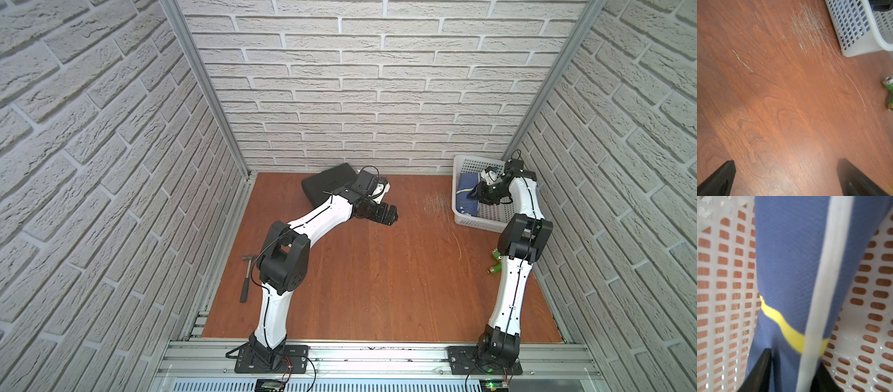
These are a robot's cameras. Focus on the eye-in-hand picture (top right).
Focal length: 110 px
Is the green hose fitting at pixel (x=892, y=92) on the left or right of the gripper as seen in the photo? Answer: Pretty sure it's right.
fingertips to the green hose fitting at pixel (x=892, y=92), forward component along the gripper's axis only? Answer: 265 millimetres.
